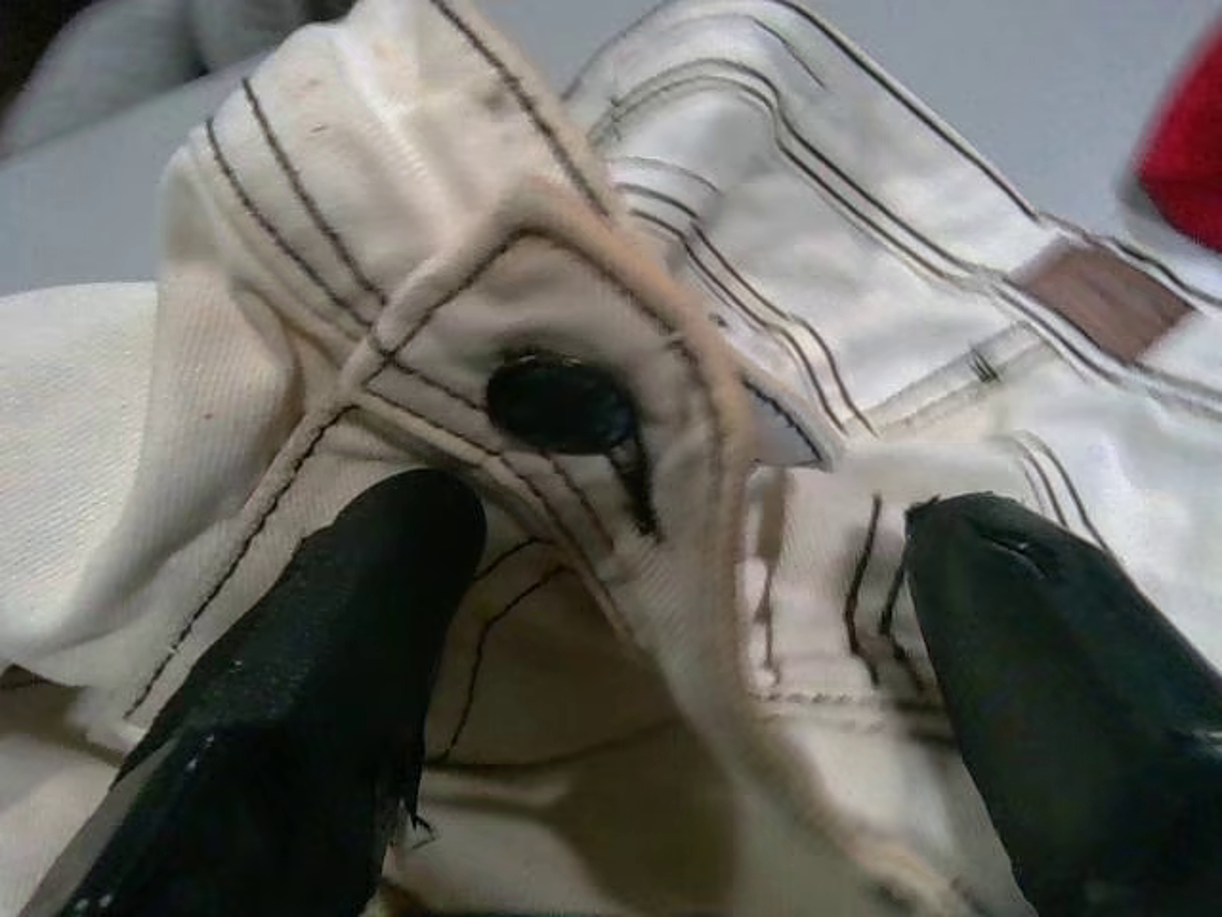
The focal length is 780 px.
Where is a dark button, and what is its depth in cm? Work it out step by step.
Position in the image: (558, 404)
Opposite edges: (488, 394), (632, 413)
Size in pixels = sqrt((632 - 488)**2 + (413 - 394)**2) = 145 px
Physical size ~ 1.5 cm
Distance from the camera = focal length * physical size / size in pixels = 780 * 1.5 / 145 = 8.1 cm
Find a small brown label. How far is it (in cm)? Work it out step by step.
Position in the image: (1100, 297)
Opposite edges: (1045, 252), (1160, 338)
Size in pixels = sqrt((1160 - 1045)**2 + (338 - 252)**2) = 144 px
Physical size ~ 3.7 cm
Distance from the camera = focal length * physical size / size in pixels = 780 * 3.7 / 144 = 20.0 cm
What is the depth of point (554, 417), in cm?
8.0
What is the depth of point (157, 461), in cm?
9.5
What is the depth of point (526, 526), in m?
0.099
